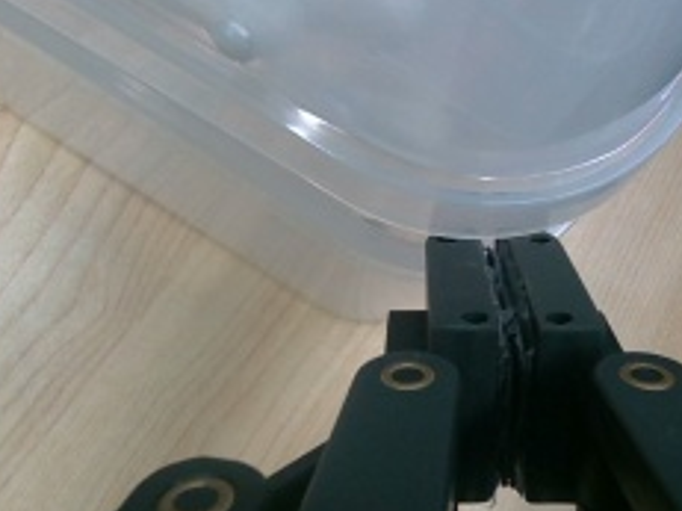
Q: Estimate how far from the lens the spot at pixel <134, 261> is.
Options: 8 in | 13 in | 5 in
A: 8 in
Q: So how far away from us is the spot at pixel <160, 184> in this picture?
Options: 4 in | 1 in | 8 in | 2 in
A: 8 in
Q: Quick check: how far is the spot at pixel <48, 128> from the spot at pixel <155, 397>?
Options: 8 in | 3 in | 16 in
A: 3 in
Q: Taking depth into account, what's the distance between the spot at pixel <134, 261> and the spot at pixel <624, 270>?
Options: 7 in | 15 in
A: 7 in
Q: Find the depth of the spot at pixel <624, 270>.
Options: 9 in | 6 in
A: 9 in
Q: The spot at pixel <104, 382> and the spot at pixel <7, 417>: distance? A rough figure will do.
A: 1 in
